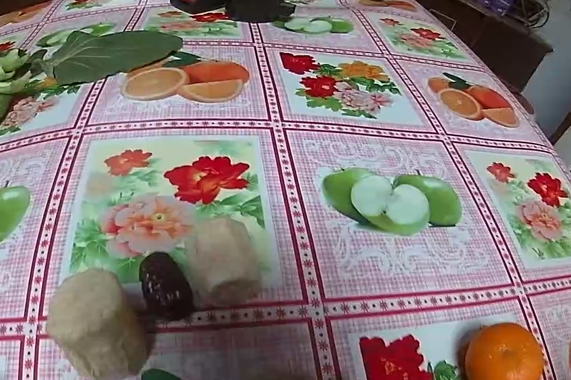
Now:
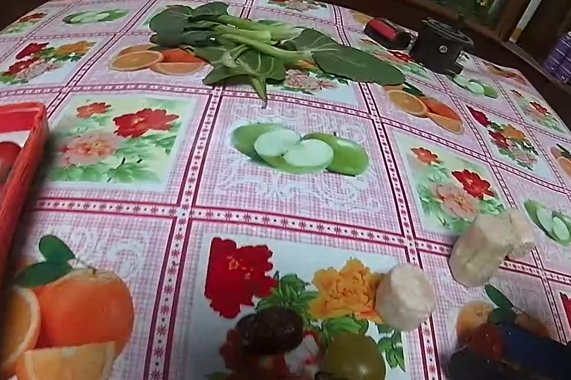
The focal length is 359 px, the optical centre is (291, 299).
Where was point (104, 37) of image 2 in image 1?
out of view
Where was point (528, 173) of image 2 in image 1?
[361, 124]
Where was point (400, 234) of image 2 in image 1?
[21, 319]
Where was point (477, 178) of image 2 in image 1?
[222, 164]
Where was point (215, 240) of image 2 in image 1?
out of view
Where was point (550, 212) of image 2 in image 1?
[391, 180]
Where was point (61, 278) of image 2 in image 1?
out of view
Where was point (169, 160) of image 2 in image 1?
out of view
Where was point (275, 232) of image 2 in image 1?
out of view
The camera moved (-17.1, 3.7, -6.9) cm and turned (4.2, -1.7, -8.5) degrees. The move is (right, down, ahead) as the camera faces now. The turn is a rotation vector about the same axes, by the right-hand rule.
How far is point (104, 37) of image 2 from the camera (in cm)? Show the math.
Same point in image 1: out of view, so can't triangulate
Depth by eye ~ 24.8 cm
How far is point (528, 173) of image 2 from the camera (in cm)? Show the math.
Same point in image 1: (361, 124)
Lens distortion: too large to triangulate
Depth by eye ~ 28.7 cm
